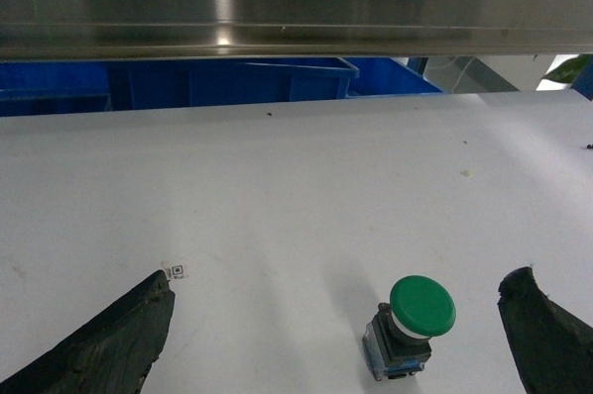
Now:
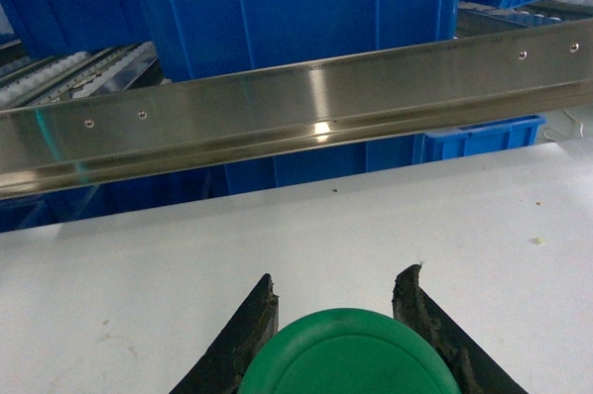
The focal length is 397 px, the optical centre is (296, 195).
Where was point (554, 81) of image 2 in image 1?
[491, 23]
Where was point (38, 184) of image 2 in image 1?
out of view
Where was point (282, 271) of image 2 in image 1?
[212, 190]
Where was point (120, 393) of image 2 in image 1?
[1, 319]
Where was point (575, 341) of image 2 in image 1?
[504, 257]
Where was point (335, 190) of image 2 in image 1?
[270, 114]
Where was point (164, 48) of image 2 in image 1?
out of view
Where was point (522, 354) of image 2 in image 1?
[460, 269]
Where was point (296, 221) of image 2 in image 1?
[226, 140]
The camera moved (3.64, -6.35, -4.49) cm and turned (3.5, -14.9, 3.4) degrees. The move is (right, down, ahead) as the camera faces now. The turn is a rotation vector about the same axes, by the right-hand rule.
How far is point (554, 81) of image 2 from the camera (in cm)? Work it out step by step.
Match in image 1: (491, 23)
Lens distortion: small
Corrected for the turn = (491, 23) rotated by (-3.5, 14.9, -3.4) degrees = (621, 7)
Parallax in y = 7 - 81 = -74 px
Pixels from centre = 7 - 195 = -188 px
Depth = (focal length × move down - pixels from centre × move ahead) / parallax = (397 × (-6.35) - (-188) × (-4.49)) / (-74) = (-2520.95 - 844.12) / (-74) = -3365.07 / (-74) = 45.5 cm
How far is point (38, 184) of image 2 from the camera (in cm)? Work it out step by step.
Match in image 1: out of view, so can't triangulate
Depth ≈ 45.2 cm
